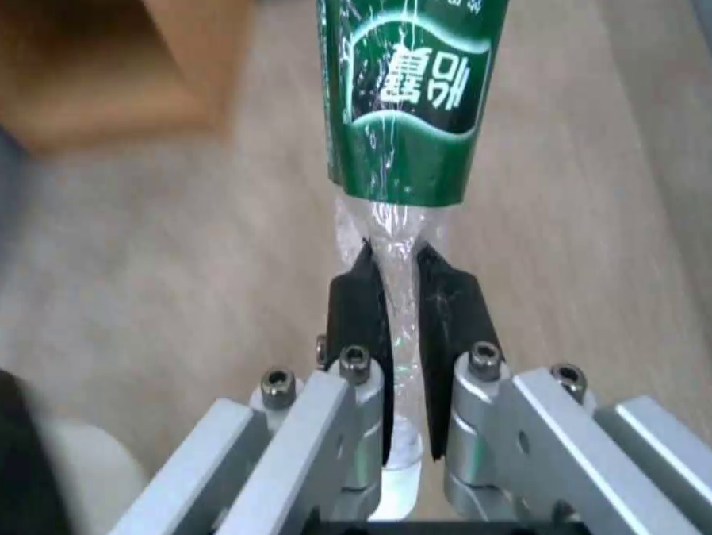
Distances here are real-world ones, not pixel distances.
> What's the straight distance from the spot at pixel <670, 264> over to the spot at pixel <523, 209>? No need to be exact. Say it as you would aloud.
Twenty centimetres
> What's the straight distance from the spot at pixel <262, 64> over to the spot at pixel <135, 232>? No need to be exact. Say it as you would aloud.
Thirty-eight centimetres
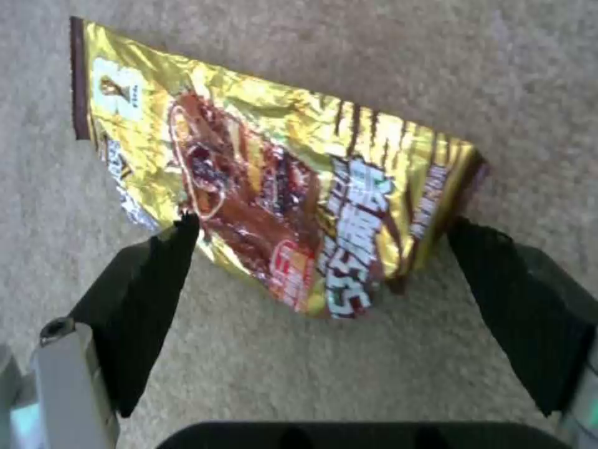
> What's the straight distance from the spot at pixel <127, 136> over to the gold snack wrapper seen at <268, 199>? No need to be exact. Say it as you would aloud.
Nine centimetres
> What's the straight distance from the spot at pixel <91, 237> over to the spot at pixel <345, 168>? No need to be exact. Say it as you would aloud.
Sixteen centimetres
